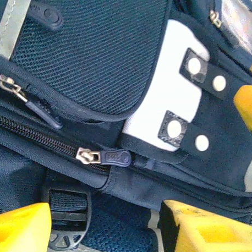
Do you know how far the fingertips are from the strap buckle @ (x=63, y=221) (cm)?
5.3 centimeters

